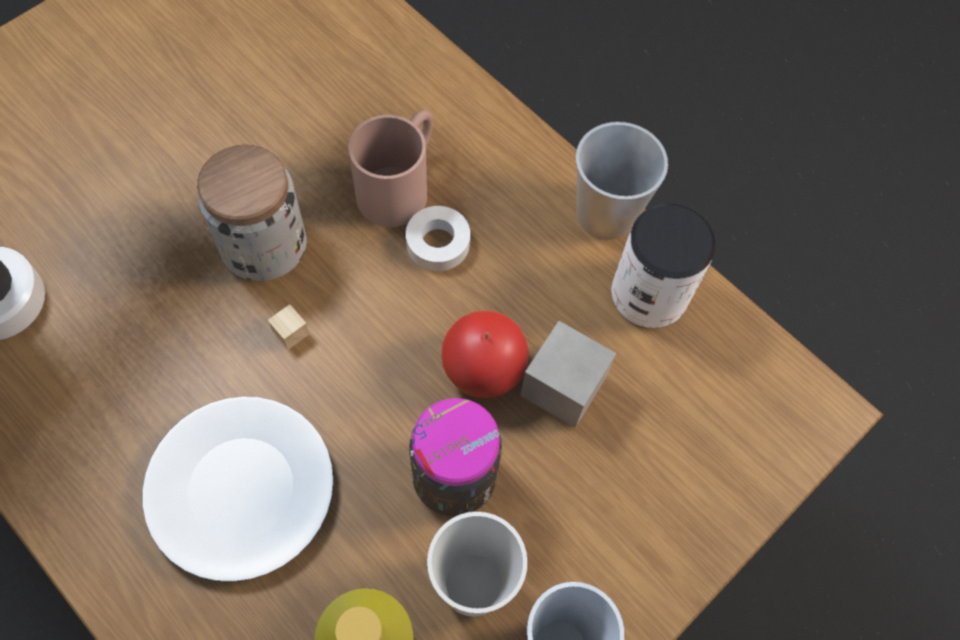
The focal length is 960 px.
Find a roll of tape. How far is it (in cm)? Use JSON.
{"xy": [442, 222], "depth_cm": 93.8}
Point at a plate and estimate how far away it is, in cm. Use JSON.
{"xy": [237, 488], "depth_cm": 83.0}
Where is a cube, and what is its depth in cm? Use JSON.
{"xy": [288, 327], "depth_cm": 87.3}
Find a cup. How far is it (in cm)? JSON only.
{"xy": [477, 563], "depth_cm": 81.0}
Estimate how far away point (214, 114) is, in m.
0.998
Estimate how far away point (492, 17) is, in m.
1.860
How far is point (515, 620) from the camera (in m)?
0.796
